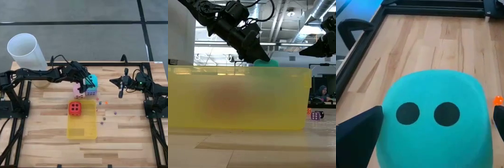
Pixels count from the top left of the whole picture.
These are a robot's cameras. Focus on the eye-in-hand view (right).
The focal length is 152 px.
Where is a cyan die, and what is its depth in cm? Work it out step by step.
Pixel: (437, 116)
Edge pixels: (384, 119), (488, 119)
Span in the image = 488 - 384 = 104 px
Actual span: about 7.4 cm
Depth = focal length * actual span / span in the image = 152 * 7.4 / 104 = 10.8 cm
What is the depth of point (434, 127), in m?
0.101
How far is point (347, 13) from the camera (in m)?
2.191
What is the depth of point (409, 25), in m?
0.441
